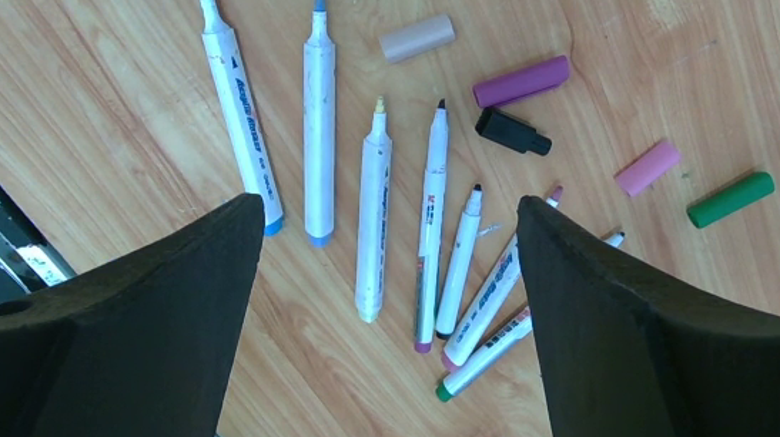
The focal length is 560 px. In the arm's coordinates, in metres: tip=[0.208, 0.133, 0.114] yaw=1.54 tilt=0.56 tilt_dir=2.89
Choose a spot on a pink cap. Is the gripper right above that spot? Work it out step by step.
Pink cap: at (662, 157)
Spot straight below the gripper: (365, 110)
Offset right in the picture ≈ 0.140 m
Offset up in the picture ≈ -0.025 m
Picture right, in the arm's axes = (cos(yaw), sin(yaw)) = (cos(1.54), sin(1.54)) = (0.031, 1.000)
Picture up, in the arm's axes = (-sin(yaw), cos(yaw)) = (-1.000, 0.031)
Move = offset right × picture right + offset up × picture up = 0.140 × (0.031, 1.000) + (-0.025) × (-1.000, 0.031) = (0.029, 0.139) m
Goal = tip + move = (0.208, 0.133) + (0.029, 0.139) = (0.237, 0.272) m
Length of the move = √(0.029² + 0.139²) = 0.142 m
Lined up (within 0.02 m)? 0.142 ≥ 0.02, so no
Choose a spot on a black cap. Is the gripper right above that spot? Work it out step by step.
Black cap: at (496, 127)
Spot straight below the gripper: (365, 110)
Offset right in the picture ≈ 0.056 m
Offset up in the picture ≈ -0.006 m
Picture right, in the arm's axes = (cos(yaw), sin(yaw)) = (cos(1.54), sin(1.54)) = (0.031, 1.000)
Picture up, in the arm's axes = (-sin(yaw), cos(yaw)) = (-1.000, 0.031)
Move = offset right × picture right + offset up × picture up = 0.056 × (0.031, 1.000) + (-0.006) × (-1.000, 0.031) = (0.008, 0.056) m
Goal = tip + move = (0.208, 0.133) + (0.008, 0.056) = (0.216, 0.189) m
Length of the move = √(0.008² + 0.056²) = 0.057 m
Lined up (within 0.02 m)? 0.057 ≥ 0.02, so no
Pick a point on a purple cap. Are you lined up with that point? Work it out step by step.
Purple cap: at (522, 84)
Spot straight below the gripper: (365, 110)
Offset right in the picture ≈ 0.067 m
Offset up in the picture ≈ 0.012 m
Picture right, in the arm's axes = (cos(yaw), sin(yaw)) = (cos(1.54), sin(1.54)) = (0.031, 1.000)
Picture up, in the arm's axes = (-sin(yaw), cos(yaw)) = (-1.000, 0.031)
Move = offset right × picture right + offset up × picture up = 0.067 × (0.031, 1.000) + 0.012 × (-1.000, 0.031) = (-0.010, 0.067) m
Goal = tip + move = (0.208, 0.133) + (-0.010, 0.067) = (0.198, 0.200) m
Length of the move = √((-0.010)² + 0.067²) = 0.068 m
Lined up (within 0.02 m)? 0.068 ≥ 0.02, so no
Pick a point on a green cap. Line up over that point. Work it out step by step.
Green cap: at (756, 185)
Spot straight below the gripper: (365, 110)
Offset right in the picture ≈ 0.191 m
Offset up in the picture ≈ -0.041 m
Picture right, in the arm's axes = (cos(yaw), sin(yaw)) = (cos(1.54), sin(1.54)) = (0.031, 1.000)
Picture up, in the arm's axes = (-sin(yaw), cos(yaw)) = (-1.000, 0.031)
Move = offset right × picture right + offset up × picture up = 0.191 × (0.031, 1.000) + (-0.041) × (-1.000, 0.031) = (0.047, 0.190) m
Goal = tip + move = (0.208, 0.133) + (0.047, 0.190) = (0.255, 0.323) m
Length of the move = √(0.047² + 0.190²) = 0.196 m
Already lined up (within 0.02 m)? 0.196 ≥ 0.02, so no
